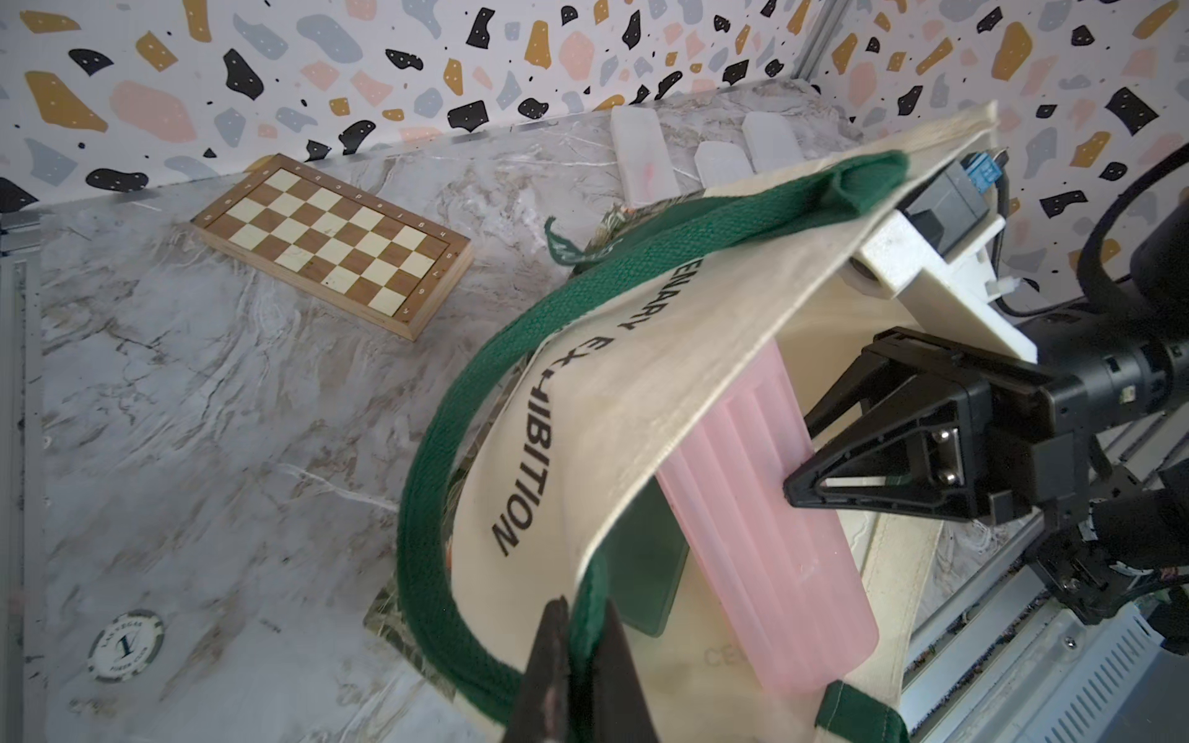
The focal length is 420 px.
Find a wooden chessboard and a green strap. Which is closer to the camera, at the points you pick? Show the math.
Wooden chessboard: at (340, 243), depth ≈ 41.7 cm
Green strap: at (720, 230), depth ≈ 14.4 cm
Comparison: 14.4 < 41.7
Closer to the camera: green strap
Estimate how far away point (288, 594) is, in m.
0.308
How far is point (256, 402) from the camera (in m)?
0.365
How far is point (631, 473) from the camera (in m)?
0.093
